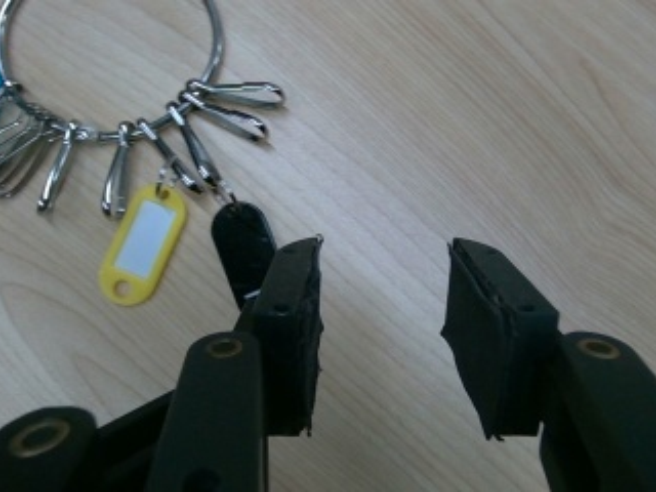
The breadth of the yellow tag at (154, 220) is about 2.1 centimeters.
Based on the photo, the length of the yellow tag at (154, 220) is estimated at 4.7 centimeters.
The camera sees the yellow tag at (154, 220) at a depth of 16.8 centimeters.
